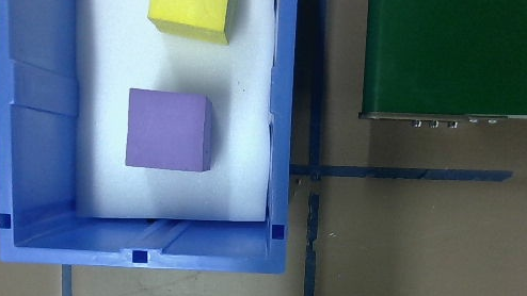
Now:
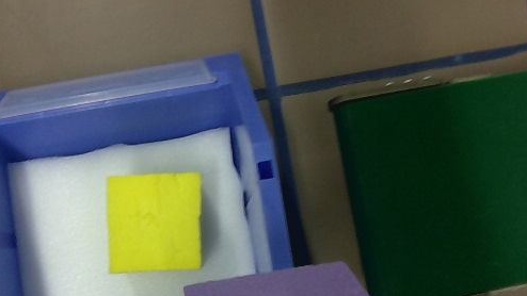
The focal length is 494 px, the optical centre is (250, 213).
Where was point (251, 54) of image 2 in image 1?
out of view
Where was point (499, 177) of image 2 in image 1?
[512, 12]
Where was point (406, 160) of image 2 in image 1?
out of view
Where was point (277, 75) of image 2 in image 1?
out of view
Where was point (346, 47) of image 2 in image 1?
out of view
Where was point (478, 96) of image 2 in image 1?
out of view
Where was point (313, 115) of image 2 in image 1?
out of view
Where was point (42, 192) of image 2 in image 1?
out of view
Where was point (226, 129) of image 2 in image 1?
out of view
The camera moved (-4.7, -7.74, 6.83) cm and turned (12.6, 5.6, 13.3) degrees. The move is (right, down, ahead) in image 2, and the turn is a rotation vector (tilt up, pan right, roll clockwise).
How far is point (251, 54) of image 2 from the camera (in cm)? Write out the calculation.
Match in image 1: out of view, so can't triangulate
Estimated depth ≈ 42.0 cm
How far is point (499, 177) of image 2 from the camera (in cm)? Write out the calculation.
Match in image 1: (512, 12)
Lens distortion: small
Without the rotation = (512, 12) rotated by (-12.6, -5.6, -13.3) degrees = (403, 92)
Parallax in x = 403 - 499 = -96 px
Pixels from centre = 403 - 250 = 153 px
Depth = (focal length * move right - pixels from centre * move ahead) / parallax = (494 * (-4.7) - 153 * 6.83) / (-96) = (-2321.8 - 1044.99) / (-96) = -3366.79 / (-96) = 35.1 cm
